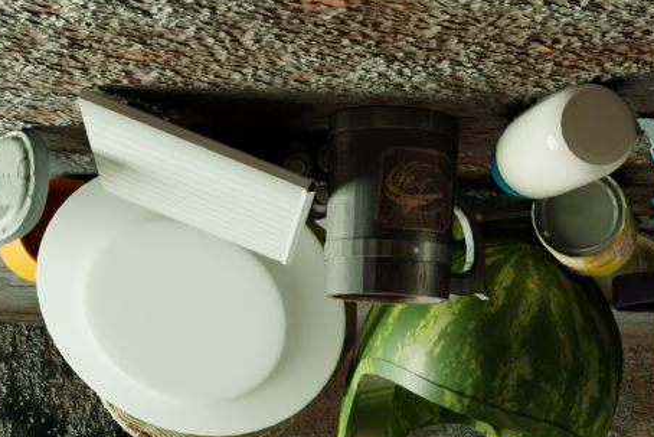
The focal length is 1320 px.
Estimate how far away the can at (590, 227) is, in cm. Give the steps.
Edge pixels: (541, 244), (631, 213)
Actual size ≈ 6.9 cm
Apparent size = √((631 - 541)² + (244 - 213)²) = 95 px
Distance = focal length × actual size / apparent size = 1320 × 6.9 / 95 = 95.9 cm
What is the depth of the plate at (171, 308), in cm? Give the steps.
Edge pixels: (39, 308), (345, 308)
Actual size ≈ 23.3 cm
Apparent size = 345 - 39 = 306 px
Distance = focal length × actual size / apparent size = 1320 × 23.3 / 306 = 100.5 cm
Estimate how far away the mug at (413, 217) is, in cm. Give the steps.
Edge pixels: (403, 107), (403, 302)
Actual size ≈ 11.8 cm
Apparent size = 302 - 107 = 195 px
Distance = focal length × actual size / apparent size = 1320 × 11.8 / 195 = 79.9 cm
